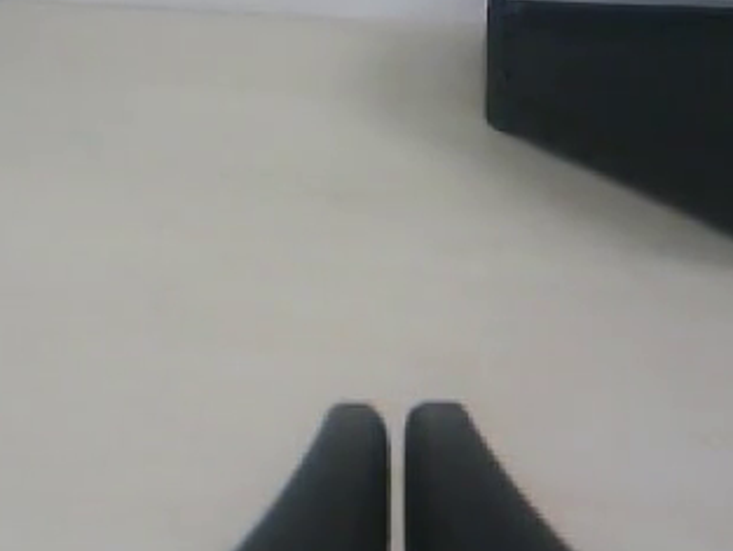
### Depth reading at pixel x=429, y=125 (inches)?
Close to 22.9 inches.

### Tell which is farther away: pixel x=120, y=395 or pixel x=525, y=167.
Pixel x=525, y=167 is further.

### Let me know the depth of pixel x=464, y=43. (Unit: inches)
I'd say 26.1 inches.

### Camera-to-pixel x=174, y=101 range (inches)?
Maybe 23.6 inches.

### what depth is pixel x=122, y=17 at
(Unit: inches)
Pixel x=122, y=17 sits about 27.2 inches away.

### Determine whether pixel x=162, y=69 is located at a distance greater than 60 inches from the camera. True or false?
false

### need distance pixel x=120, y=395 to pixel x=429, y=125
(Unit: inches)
Best guess: 9.4 inches.

